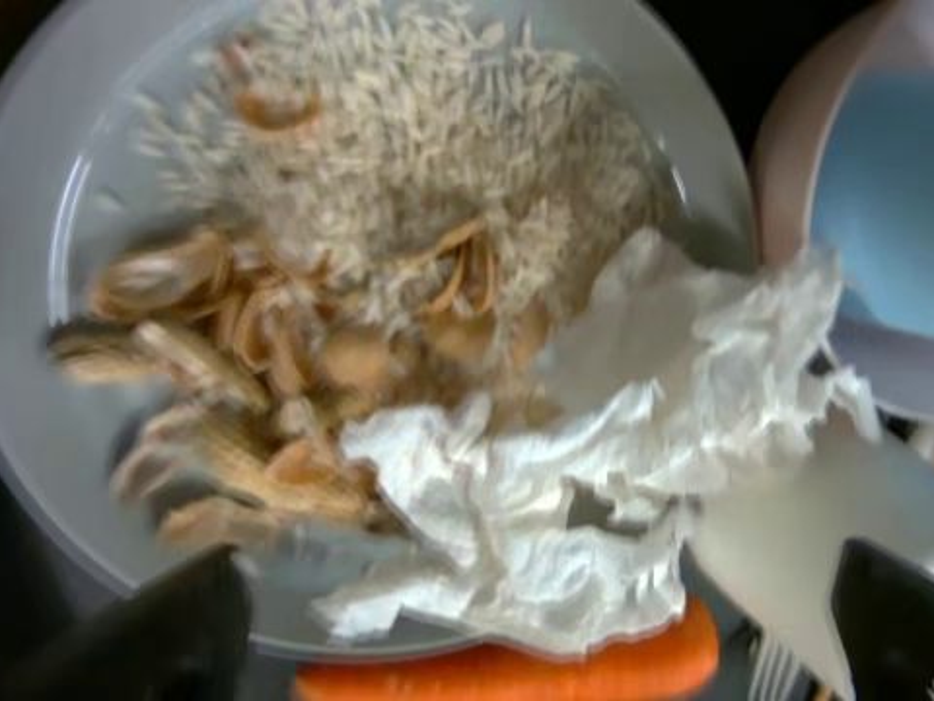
Q: If pixels are streamed from the bottom row upward, does the rice located at x=411, y=178 arrive after the tissue located at x=584, y=468?
A: yes
Q: From the camera's view, which way should the rice located at x=411, y=178 be slid if it is meant to get closer to the tissue located at x=584, y=468 sideways: left or right?
A: right
Q: In the picture, if the rice located at x=411, y=178 slid a little to the right, would the sideways gap between the rice located at x=411, y=178 and the tissue located at x=584, y=468 widen?
A: no
